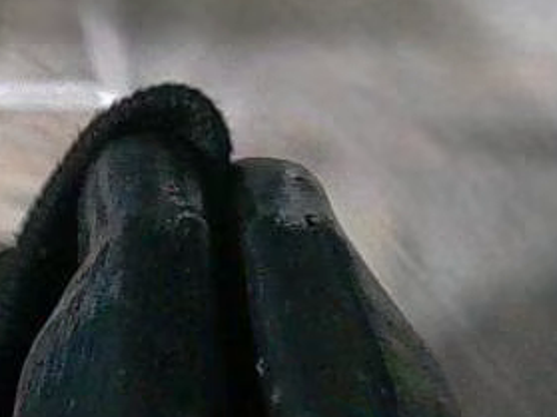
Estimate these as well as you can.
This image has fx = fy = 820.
Query: what depth is the spot at (484, 8) at
Result: about 96 centimeters
Query: What's the camera-distance offset of the spot at (528, 12) beyond the spot at (172, 184)?
Result: about 87 centimeters
Query: the spot at (344, 150) further than 60 centimeters from cam
Return a boolean.
Result: true
Query: Could you estimate how far the spot at (474, 62) is from the camera?
Result: about 94 centimeters
